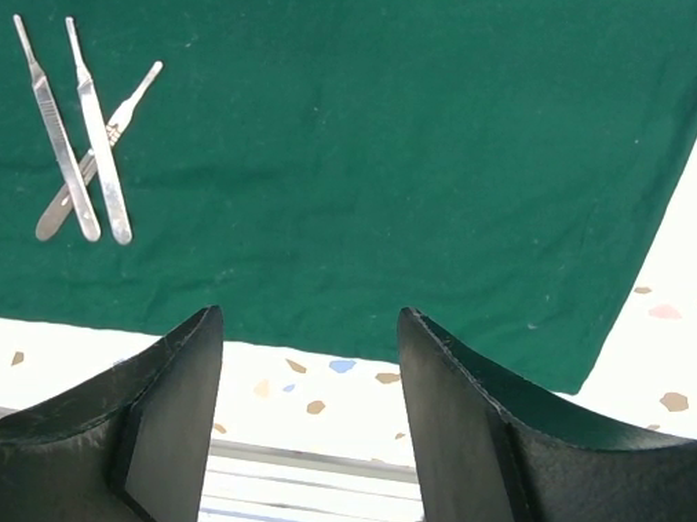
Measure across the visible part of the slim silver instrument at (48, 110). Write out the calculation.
Actual span ≈ 12.5 cm
Endpoints: (15, 15), (94, 240)
Span in the image = sqrt((94 - 15)^2 + (240 - 15)^2) = 238 px
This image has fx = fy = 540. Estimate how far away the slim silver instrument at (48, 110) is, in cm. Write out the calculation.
Distance from the camera = focal length * actual span / span in the image = 540 * 12.5 / 238 = 28.4 cm
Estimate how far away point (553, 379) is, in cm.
33.6
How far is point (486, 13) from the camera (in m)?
0.249
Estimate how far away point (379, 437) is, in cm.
38.6
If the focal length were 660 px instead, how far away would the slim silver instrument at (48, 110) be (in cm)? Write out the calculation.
Distance from the camera = focal length * actual span / span in the image = 660 * 12.5 / 238 = 34.7 cm
